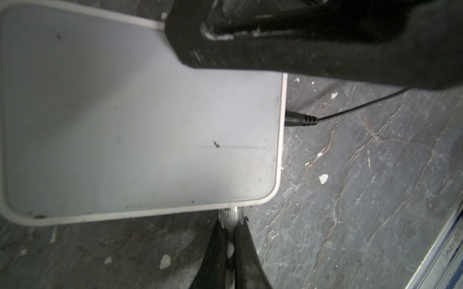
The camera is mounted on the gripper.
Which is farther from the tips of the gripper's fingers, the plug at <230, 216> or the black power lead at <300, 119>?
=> black power lead
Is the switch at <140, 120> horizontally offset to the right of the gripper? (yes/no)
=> no
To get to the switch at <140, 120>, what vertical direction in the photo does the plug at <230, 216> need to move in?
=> up
